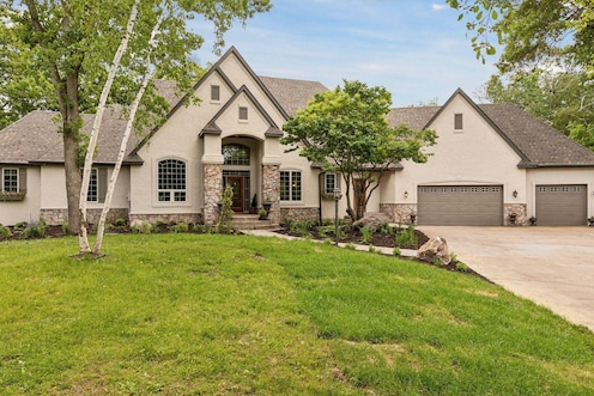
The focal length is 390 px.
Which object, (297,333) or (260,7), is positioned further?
(260,7)

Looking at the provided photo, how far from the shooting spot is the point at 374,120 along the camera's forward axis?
14901 millimetres

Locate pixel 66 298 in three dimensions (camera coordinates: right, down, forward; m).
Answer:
(-3.40, 1.48, 5.64)

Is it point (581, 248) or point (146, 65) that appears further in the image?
point (581, 248)

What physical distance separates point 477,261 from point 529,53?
13.6m

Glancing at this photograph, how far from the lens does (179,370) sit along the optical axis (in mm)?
3763

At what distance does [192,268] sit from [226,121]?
33.1 ft

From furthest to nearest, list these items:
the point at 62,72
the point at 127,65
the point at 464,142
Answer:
the point at 464,142 > the point at 62,72 > the point at 127,65

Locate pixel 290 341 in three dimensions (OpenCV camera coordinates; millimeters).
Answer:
(-79, 1661, 4451)

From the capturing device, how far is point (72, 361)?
390 cm

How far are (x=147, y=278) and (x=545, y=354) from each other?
584 centimetres

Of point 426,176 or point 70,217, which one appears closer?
point 70,217

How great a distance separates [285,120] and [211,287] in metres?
12.6

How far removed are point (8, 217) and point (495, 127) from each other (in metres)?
22.7

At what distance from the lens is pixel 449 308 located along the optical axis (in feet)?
19.1

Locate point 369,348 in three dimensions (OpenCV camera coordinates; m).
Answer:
(0.81, 1.68, 4.31)

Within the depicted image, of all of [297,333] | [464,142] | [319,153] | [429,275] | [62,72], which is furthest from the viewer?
[464,142]

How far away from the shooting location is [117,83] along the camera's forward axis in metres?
10.6

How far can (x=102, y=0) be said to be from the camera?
293 inches

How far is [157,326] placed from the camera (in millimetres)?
4754

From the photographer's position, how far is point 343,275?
23.6ft

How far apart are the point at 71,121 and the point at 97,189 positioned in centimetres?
473

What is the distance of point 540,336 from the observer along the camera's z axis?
497 cm
